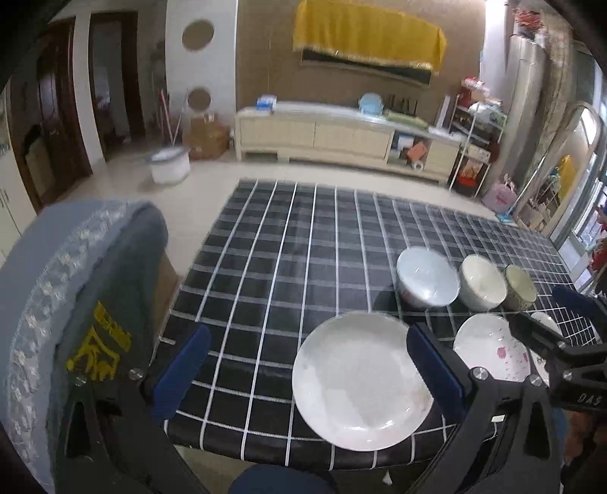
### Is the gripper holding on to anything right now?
No, it doesn't seem to be holding anything.

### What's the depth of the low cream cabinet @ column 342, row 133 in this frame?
approx. 151.7 centimeters

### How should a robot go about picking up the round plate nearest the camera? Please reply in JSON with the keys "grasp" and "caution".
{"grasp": "pinch the rim gently from one side and keep the plate level while lifting", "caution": "it may be breakable, so avoid squeezing hard or knocking it against the other dishes"}

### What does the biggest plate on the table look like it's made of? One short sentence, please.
It looks like glazed ceramic, or possibly a similar glossy material.

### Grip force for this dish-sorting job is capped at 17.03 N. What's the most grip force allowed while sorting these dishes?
17.03 N

